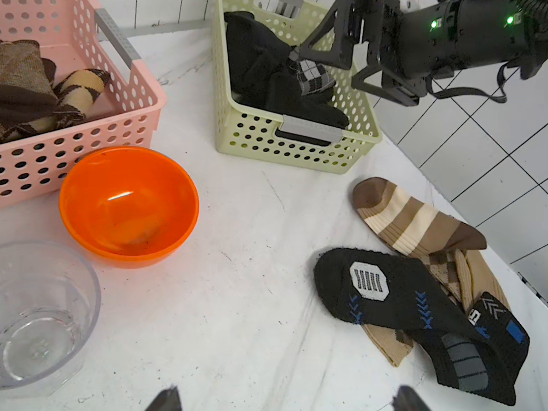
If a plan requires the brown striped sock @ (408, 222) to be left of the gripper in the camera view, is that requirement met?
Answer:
no
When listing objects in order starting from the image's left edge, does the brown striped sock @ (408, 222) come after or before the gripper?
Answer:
after
